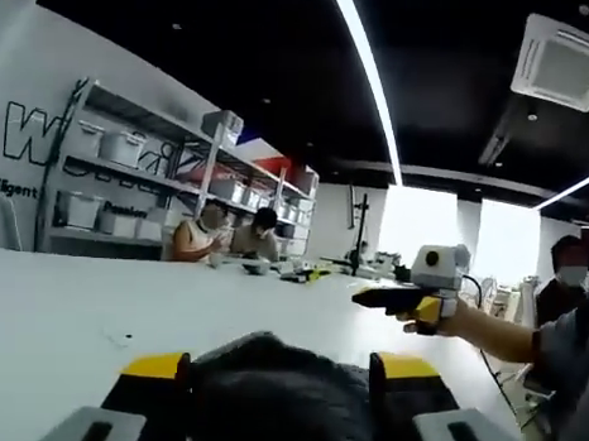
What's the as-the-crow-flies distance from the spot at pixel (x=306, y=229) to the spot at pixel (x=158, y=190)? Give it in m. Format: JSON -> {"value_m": 3.356}
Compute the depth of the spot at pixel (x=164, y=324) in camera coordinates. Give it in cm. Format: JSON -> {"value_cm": 42.7}
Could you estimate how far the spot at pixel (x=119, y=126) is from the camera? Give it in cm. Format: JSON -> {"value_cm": 208.0}
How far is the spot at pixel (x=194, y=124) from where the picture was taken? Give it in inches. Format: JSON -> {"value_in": 118.7}
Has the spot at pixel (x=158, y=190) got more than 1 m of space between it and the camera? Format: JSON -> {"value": true}
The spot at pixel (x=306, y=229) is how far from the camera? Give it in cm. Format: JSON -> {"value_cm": 551.6}
